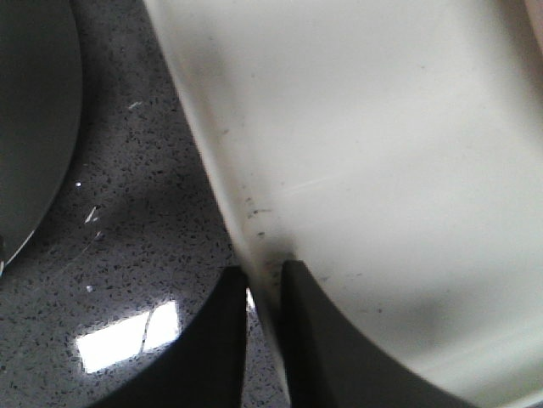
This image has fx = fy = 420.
Question: i need the depth for pixel <144, 36>
Answer in centimeters. Just the number.
Answer: 23.9

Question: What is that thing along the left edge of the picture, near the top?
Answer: It is a dark grey object with a smooth, rounded edge, only partly in view.

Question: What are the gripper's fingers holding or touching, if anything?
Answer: The gripper's fingers are at the rim of a pale, off-white tray-like object.

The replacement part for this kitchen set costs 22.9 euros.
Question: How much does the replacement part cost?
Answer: 22.9 euros

Question: What's the 3D distance the tray at pixel <382, 170> to the point at pixel <34, 111>? Answer in centimeters. Just the number.
Answer: 18.0

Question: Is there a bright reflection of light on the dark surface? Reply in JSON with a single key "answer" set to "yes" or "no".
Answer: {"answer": "yes"}

Question: The tray at pixel <382, 170> or the point at pixel <34, 111>, farther from camera?
Answer: point at pixel <34, 111>

Question: What distance is pixel <99, 365> from the camera at? Answer in centimeters. Just the number.
Answer: 23.0

